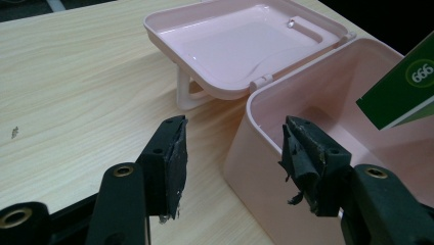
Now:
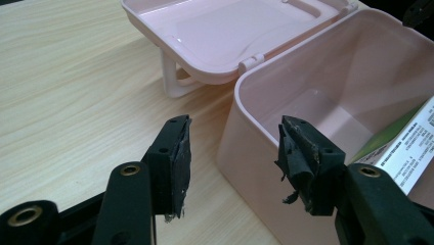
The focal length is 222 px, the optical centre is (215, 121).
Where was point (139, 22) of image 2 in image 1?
[158, 40]
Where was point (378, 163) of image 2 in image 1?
hidden
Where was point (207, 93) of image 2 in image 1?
[215, 107]
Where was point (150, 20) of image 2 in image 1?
[169, 39]
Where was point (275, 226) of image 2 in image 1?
[277, 234]
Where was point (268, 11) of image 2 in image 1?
[275, 35]
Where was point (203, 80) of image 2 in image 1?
[216, 95]
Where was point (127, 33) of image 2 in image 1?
[142, 47]
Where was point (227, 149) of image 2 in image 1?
[235, 159]
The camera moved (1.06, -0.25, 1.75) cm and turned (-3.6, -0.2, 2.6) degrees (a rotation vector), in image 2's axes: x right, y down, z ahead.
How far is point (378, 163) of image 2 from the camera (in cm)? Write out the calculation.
In image 1: hidden, so can't triangulate
Estimated depth ≈ 17.2 cm
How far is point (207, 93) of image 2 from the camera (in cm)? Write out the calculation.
In image 1: (215, 107)
Lens distortion: small
With the camera's turn undone = (215, 107) rotated by (3.6, 0.2, -2.6) degrees = (215, 93)
Shift in x = 215 - 207 = 8 px, too small to triangulate
Estimated depth ≈ 30.5 cm
